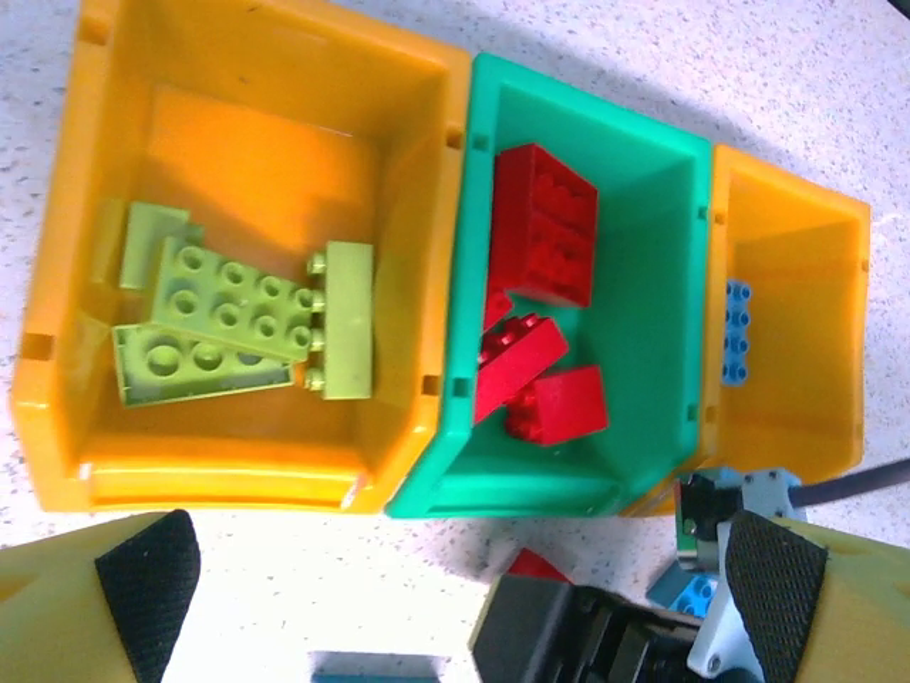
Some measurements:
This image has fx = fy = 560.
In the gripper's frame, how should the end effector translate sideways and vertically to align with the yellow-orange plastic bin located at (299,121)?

left by 7.5 cm, then up by 4.8 cm

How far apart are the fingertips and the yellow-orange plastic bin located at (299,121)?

21.7 cm

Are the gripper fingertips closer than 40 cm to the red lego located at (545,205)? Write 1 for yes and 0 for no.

1

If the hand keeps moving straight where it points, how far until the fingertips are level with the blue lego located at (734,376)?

21.7 cm

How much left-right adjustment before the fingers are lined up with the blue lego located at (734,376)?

right by 16.1 cm

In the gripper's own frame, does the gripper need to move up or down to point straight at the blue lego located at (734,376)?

down

